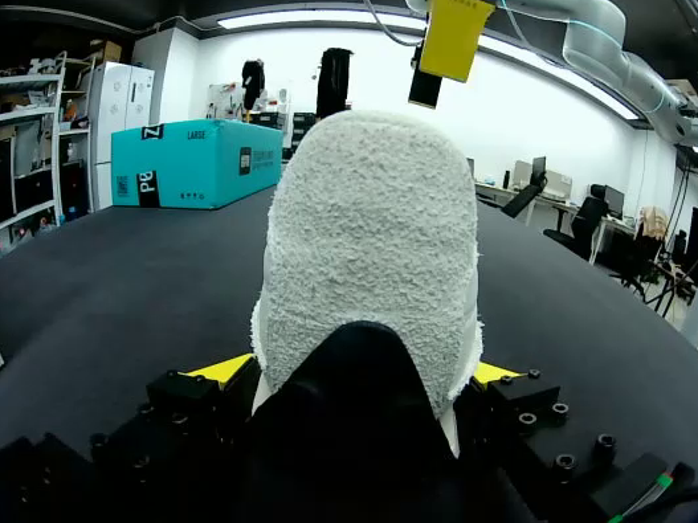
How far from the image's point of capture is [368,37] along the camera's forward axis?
2.587 m

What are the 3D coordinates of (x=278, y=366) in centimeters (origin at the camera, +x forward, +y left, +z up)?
(7.5, 2.0, -3.0)

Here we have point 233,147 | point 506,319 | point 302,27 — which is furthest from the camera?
point 302,27

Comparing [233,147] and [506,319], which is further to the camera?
[233,147]

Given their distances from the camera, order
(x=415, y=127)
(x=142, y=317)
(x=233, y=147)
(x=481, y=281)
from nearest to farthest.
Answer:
(x=415, y=127)
(x=142, y=317)
(x=481, y=281)
(x=233, y=147)

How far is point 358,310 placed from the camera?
2.77 inches

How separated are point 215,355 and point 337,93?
2347mm

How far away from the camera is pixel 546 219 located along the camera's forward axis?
3083 mm

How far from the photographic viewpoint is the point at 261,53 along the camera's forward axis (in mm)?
2712

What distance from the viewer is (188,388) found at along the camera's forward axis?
6.3cm

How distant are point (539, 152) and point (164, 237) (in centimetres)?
403.8

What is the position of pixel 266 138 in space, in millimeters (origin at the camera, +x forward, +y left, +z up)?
(615, 201, 298)

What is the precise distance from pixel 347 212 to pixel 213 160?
42.7cm

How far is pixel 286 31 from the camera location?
258.9 centimetres

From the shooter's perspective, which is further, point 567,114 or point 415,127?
point 567,114

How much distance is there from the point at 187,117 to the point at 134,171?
3628 mm

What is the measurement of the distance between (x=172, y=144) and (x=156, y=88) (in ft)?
10.988

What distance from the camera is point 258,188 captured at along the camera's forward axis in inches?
24.45

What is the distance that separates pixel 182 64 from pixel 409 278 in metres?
4.154

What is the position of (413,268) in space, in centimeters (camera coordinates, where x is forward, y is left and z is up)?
(6.9, -1.6, -0.2)

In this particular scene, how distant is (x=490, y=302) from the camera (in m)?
0.230

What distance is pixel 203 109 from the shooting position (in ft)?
9.780

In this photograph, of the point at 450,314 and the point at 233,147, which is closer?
the point at 450,314
